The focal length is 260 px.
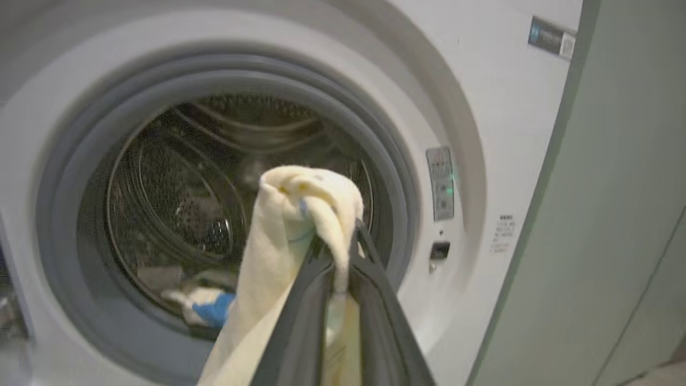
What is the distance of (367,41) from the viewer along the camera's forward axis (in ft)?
0.675

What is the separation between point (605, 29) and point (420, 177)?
25.8 cm

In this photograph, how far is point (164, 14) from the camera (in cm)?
16.9

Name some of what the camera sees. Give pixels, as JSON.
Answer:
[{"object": "clothes", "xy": [300, 204]}]

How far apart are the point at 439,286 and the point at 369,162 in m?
0.173

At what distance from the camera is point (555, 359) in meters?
0.397

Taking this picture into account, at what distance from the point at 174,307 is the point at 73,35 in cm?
28.7

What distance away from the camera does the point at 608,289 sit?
1.271 ft

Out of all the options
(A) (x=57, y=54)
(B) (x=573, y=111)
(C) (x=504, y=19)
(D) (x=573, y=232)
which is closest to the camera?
(A) (x=57, y=54)

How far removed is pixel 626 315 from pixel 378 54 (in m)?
0.631

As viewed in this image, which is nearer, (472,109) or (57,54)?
(57,54)

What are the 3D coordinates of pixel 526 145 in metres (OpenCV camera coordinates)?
(0.188, -0.044, 0.260)

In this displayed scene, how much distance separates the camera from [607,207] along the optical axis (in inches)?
12.91

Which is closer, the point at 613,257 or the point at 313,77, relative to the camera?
the point at 313,77

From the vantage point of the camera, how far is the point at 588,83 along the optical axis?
266 mm

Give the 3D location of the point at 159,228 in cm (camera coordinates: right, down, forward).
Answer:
(-20.0, 4.4, 28.5)

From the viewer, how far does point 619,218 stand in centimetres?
34.3

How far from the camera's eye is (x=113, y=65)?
0.171m
